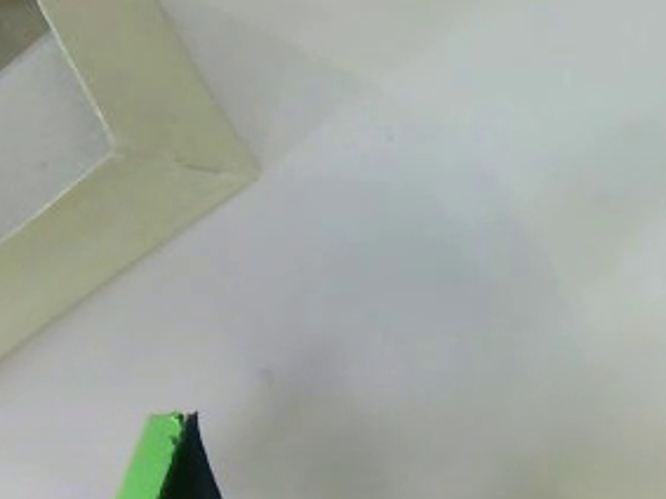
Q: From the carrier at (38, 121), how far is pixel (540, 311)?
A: 17.2 cm
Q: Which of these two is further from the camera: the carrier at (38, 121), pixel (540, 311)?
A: The carrier at (38, 121)
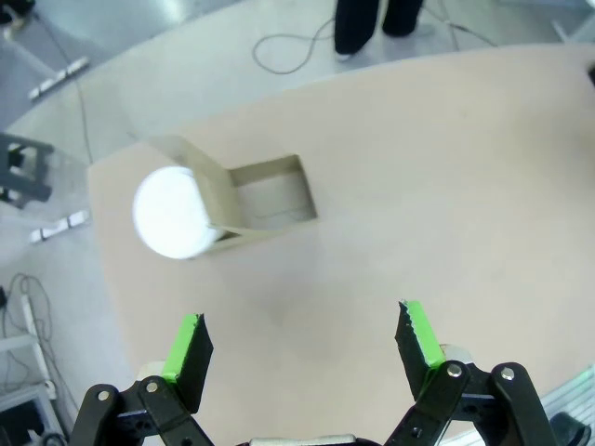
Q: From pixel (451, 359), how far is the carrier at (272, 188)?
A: 41.1 cm
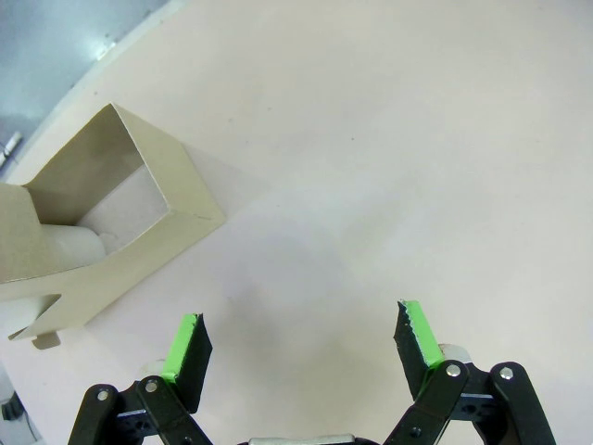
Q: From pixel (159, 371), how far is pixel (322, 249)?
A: 15.5 cm
